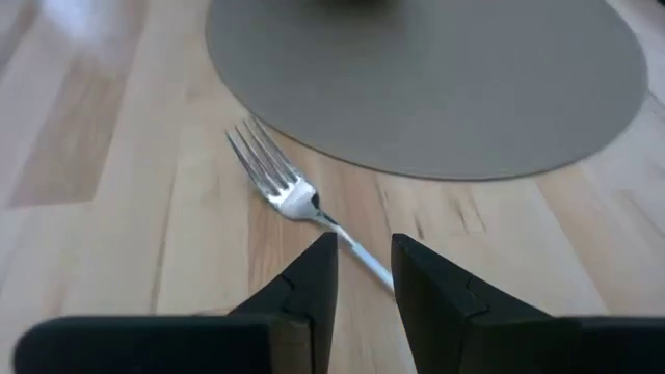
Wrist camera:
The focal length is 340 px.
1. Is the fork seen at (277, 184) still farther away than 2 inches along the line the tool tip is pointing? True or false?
true
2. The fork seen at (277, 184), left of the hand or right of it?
left
